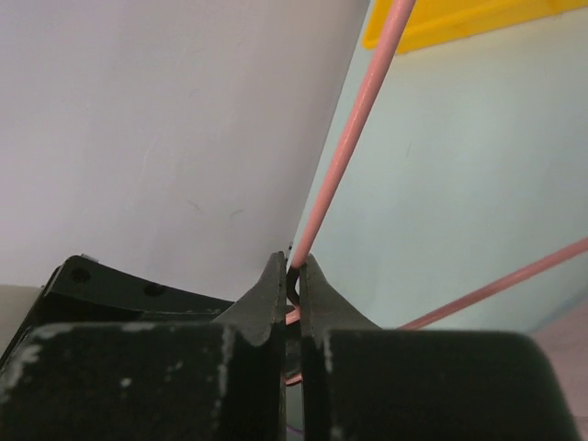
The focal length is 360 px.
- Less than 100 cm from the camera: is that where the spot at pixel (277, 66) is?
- yep
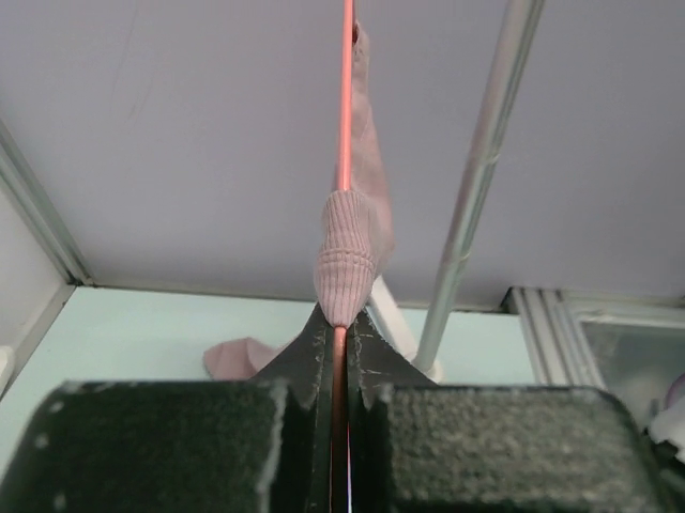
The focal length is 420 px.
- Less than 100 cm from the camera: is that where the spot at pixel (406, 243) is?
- yep
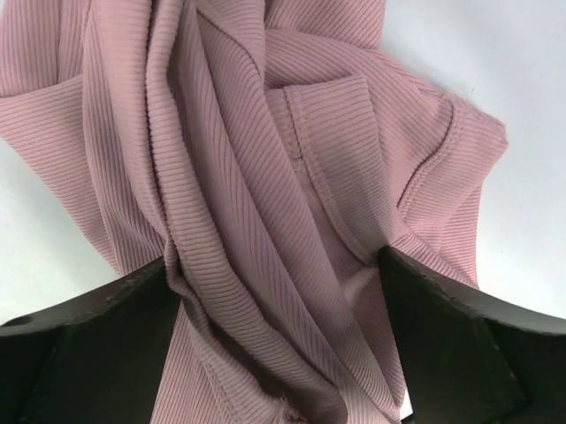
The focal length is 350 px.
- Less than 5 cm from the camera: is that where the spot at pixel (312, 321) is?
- nope
